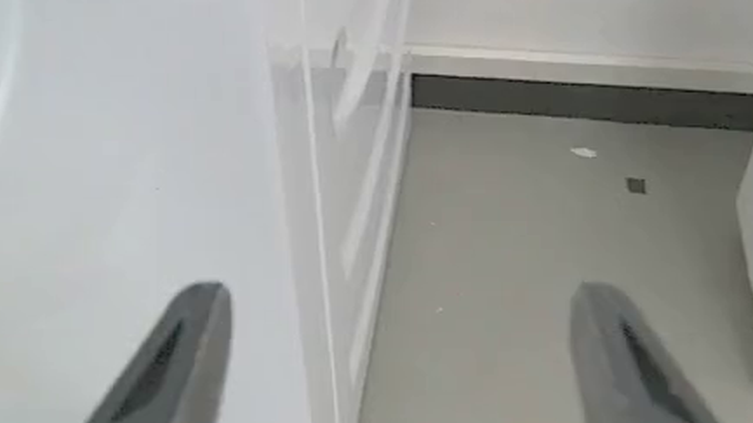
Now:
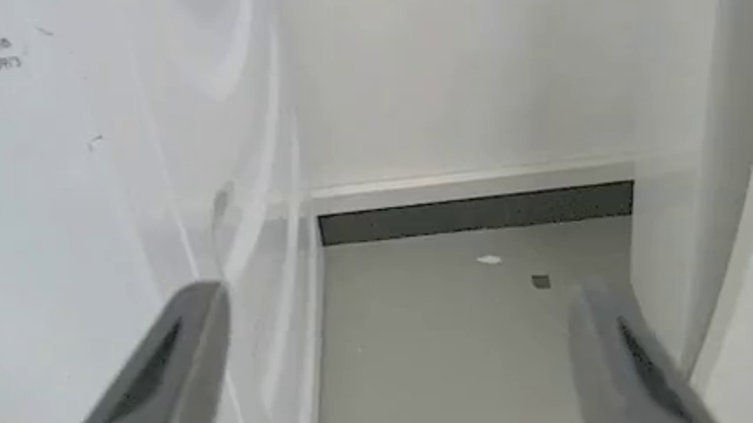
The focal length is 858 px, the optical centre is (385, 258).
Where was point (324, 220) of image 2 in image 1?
[417, 79]
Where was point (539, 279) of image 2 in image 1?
[635, 183]
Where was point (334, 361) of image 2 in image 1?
[406, 228]
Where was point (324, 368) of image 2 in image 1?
[395, 234]
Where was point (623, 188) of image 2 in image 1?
out of view
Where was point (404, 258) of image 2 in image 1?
[494, 133]
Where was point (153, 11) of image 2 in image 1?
out of view
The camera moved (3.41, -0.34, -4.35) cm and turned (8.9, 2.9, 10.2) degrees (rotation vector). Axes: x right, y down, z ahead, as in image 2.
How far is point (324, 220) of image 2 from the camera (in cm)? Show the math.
In image 1: (417, 79)
Lens distortion: small
With the camera's turn undone = (417, 79) rotated by (-8.9, -2.9, -10.2) degrees = (354, 215)
Shift in x = 354 - 324 = 30 px
Pixels from centre = 354 - 385 = -31 px
Depth = (focal length * move right - pixels from centre * move ahead) / shift = (858 * 3.41 - (-31) * (-4.35)) / 30 = (2925.78 - 134.85) / 30 = 2790.93 / 30 = 93.0 cm
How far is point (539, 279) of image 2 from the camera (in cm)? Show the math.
In image 1: (635, 183)
Lens distortion: small
With the camera's turn undone = (635, 183) rotated by (-8.9, -2.9, -10.2) degrees = (582, 277)
Shift in x = 582 - 539 = 43 px
Pixels from centre = 582 - 385 = 197 px
Depth = (focal length * move right - pixels from centre * move ahead) / shift = (858 * 3.41 - 197 * (-4.35)) / 43 = (2925.78 - (-856.95)) / 43 = 3782.73 / 43 = 88.0 cm
